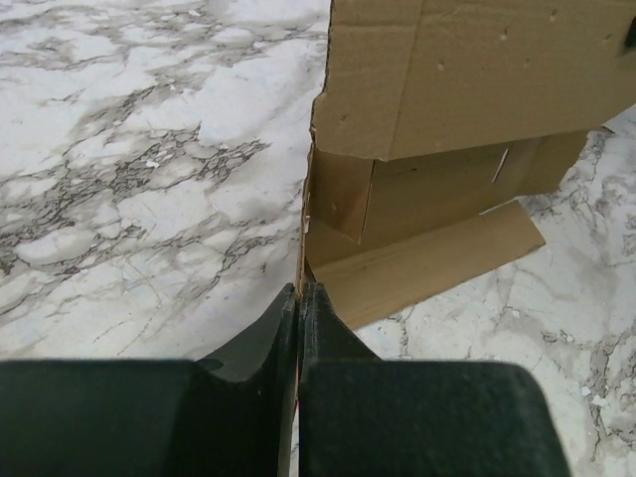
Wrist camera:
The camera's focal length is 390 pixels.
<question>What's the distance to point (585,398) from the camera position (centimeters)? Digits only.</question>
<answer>26.9</answer>
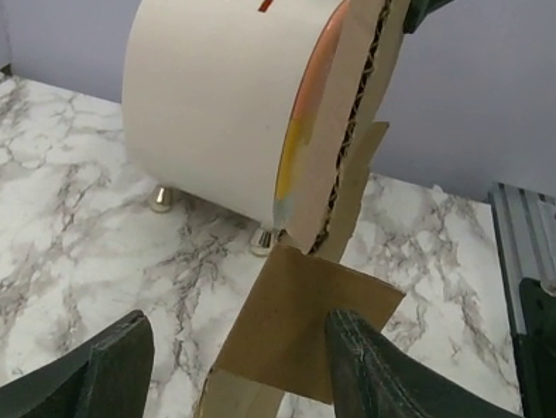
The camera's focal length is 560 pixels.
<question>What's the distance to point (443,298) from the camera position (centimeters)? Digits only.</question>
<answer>58.9</answer>
